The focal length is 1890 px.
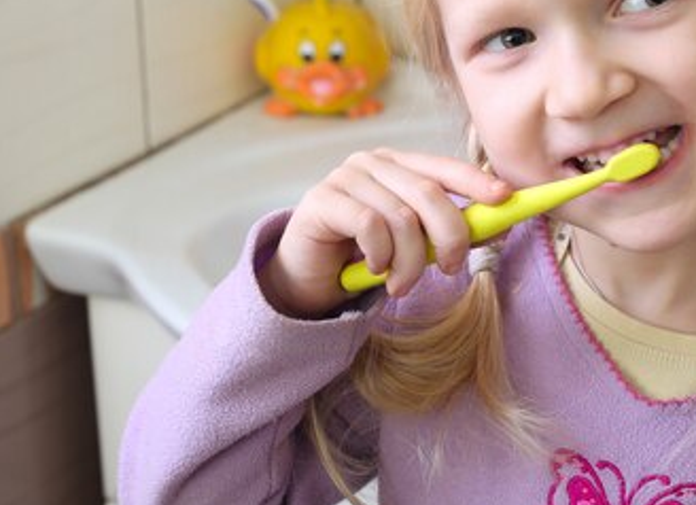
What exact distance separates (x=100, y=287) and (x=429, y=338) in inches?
18.2

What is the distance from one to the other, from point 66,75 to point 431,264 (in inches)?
22.5

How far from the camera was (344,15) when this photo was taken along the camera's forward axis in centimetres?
153

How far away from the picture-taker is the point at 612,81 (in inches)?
30.8

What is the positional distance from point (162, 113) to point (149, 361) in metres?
0.23

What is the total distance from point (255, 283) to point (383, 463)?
0.51 ft

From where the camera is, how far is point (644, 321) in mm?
900

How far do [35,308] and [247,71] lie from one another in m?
0.31

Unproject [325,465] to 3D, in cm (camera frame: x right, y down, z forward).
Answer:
(-1, 10, 93)

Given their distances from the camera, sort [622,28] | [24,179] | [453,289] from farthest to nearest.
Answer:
[24,179] > [453,289] > [622,28]

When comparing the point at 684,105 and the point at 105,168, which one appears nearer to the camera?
the point at 684,105

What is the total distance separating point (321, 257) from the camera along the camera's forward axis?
83 centimetres

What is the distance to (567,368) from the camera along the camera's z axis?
902 mm

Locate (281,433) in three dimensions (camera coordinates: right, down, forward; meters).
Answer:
(-0.03, 0.09, 0.90)

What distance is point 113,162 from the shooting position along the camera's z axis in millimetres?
1423

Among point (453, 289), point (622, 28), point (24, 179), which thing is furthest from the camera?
point (24, 179)

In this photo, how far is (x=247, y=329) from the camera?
0.84 metres

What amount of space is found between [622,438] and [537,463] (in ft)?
0.14

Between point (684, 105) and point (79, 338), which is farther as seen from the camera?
point (79, 338)

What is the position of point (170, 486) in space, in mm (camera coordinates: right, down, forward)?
(-82, 109, 885)

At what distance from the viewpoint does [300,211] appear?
83 centimetres

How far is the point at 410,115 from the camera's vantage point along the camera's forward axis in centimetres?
152

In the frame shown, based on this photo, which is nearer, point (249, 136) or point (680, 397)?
point (680, 397)
